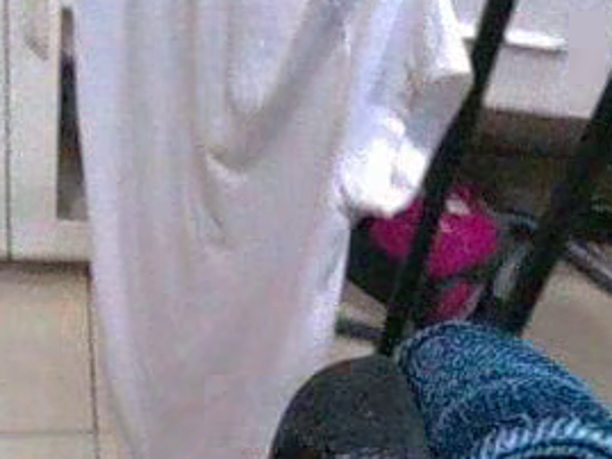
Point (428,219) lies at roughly 76 centimetres from the camera.
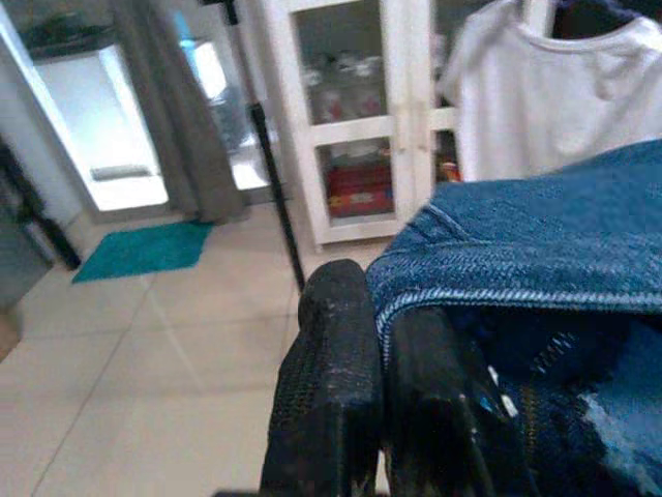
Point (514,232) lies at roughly 9 centimetres from the camera.
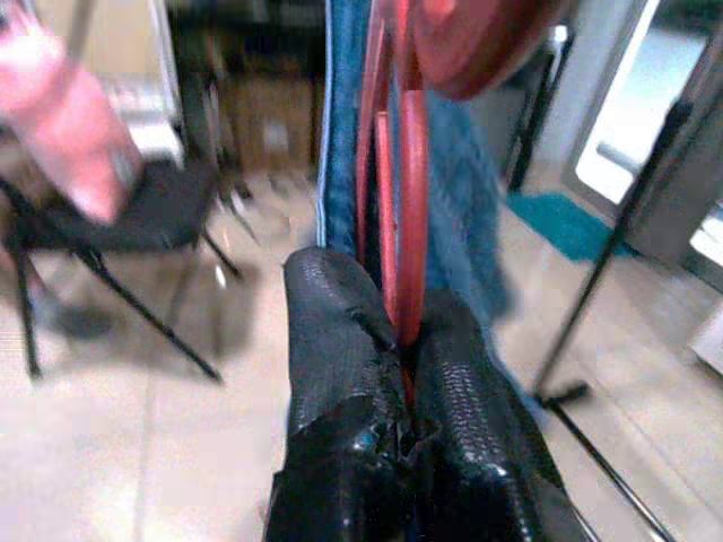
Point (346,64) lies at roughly 13 centimetres from the camera.
